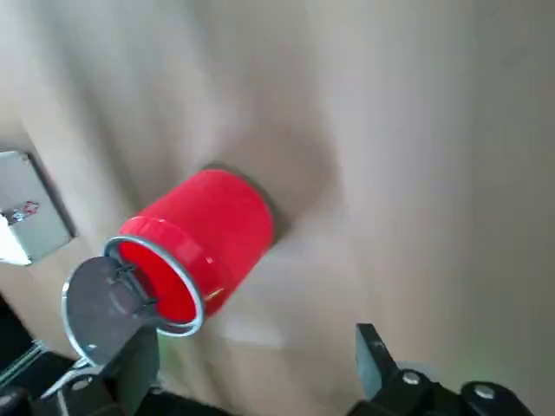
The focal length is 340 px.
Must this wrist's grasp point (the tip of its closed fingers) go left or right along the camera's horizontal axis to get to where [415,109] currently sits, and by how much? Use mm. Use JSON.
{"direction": "right", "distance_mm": 172}

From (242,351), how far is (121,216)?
1.384 feet

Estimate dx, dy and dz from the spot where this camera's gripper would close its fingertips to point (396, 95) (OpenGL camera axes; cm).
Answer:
(15.0, 19.1, -24.5)

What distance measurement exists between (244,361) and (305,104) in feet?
2.11

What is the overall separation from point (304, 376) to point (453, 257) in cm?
45.3

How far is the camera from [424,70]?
377 mm

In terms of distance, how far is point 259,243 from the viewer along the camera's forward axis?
1.742ft

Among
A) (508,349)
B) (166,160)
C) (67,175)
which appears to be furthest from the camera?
(67,175)

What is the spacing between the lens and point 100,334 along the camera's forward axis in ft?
1.42

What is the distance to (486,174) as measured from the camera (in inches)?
15.75

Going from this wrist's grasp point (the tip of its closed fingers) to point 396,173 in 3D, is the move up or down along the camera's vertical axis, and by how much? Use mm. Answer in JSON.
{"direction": "up", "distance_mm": 102}

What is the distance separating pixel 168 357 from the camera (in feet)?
3.22

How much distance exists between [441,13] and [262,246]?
1.251 ft

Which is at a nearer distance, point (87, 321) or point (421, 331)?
point (87, 321)

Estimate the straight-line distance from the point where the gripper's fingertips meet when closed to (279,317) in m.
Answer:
0.55

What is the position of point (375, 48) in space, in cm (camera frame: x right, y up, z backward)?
(11.3, 18.6, -38.6)

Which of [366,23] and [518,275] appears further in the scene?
[518,275]

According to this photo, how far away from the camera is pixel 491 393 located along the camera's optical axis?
0.287ft

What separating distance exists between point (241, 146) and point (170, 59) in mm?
167

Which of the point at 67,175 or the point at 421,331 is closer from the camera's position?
the point at 421,331

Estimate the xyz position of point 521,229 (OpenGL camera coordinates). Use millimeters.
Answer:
(301, -25, -413)

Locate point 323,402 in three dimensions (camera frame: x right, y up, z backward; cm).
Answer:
(10.4, -44.4, -76.5)

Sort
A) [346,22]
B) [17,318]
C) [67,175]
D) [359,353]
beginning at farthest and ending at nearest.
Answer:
[17,318], [67,175], [346,22], [359,353]

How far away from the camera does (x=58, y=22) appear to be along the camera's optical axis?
1.834ft

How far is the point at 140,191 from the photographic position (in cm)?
67.4

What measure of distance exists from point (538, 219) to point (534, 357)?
0.23 meters

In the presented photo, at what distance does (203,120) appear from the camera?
1.742 feet
